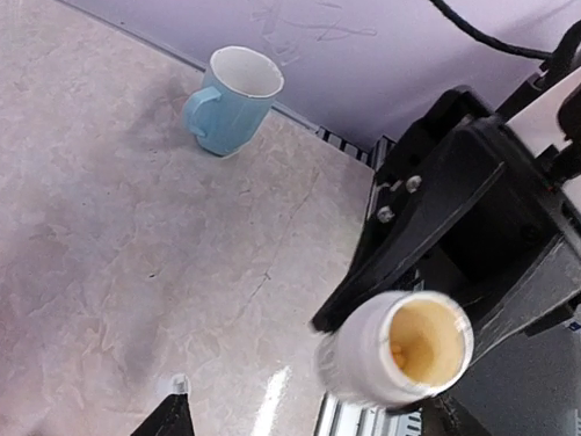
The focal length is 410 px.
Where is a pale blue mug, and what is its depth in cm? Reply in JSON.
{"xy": [224, 114], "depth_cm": 41.5}
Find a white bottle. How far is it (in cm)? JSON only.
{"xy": [422, 336], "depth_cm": 8.8}
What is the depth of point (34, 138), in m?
0.378
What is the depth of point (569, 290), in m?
0.111
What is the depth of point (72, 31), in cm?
48.4
